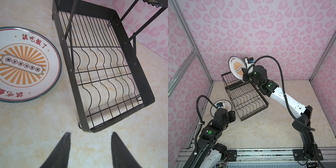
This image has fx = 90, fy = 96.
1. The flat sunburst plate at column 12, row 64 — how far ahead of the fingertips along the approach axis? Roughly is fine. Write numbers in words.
eighteen centimetres
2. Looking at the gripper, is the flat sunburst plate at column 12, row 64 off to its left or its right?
left
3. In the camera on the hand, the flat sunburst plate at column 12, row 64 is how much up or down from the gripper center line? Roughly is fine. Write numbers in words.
two centimetres up
